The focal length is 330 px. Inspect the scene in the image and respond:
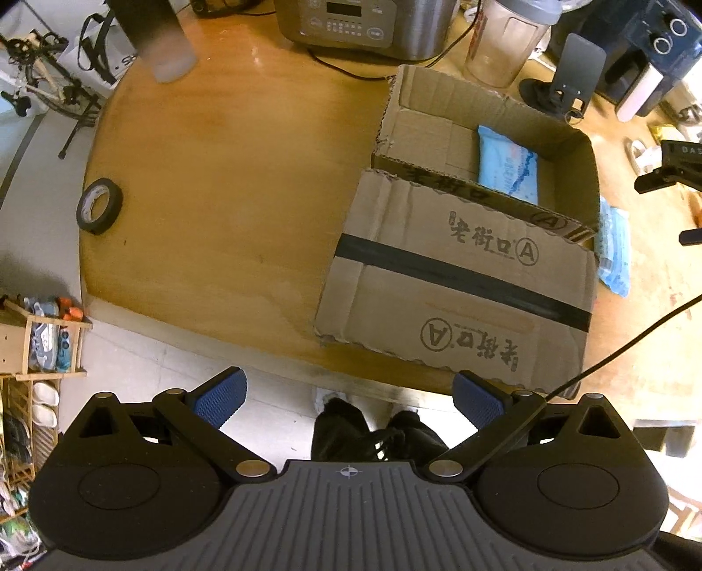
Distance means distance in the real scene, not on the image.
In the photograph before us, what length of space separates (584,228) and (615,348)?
181mm

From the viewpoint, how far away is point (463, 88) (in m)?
0.272

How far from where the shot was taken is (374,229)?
0.735 ft

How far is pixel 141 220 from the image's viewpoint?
1.036 feet

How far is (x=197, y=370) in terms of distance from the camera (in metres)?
1.003

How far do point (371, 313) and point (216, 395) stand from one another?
130 mm

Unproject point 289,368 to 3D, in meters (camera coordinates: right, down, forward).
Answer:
(-0.055, 0.067, 0.297)

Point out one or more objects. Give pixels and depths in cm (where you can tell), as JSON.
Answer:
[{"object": "frosted cup", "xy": [162, 39]}, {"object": "black tape roll", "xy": [100, 205], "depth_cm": 31.7}, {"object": "shaker bottle", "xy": [504, 39], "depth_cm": 24.8}, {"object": "rice cooker", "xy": [363, 22], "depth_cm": 25.5}, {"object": "open cardboard box", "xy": [438, 131], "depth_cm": 32.6}]

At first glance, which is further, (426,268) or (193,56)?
(193,56)

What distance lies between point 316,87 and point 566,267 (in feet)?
1.114

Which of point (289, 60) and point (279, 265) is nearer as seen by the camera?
point (279, 265)

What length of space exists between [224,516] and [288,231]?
0.953 ft

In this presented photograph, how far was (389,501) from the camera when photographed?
5.1cm

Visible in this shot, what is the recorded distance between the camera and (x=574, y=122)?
1.127ft

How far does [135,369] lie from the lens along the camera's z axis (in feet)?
3.273

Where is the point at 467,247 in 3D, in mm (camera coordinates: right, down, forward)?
(87, -36, 224)

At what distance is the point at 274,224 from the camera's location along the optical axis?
1.032ft

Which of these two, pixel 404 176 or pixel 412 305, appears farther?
pixel 404 176
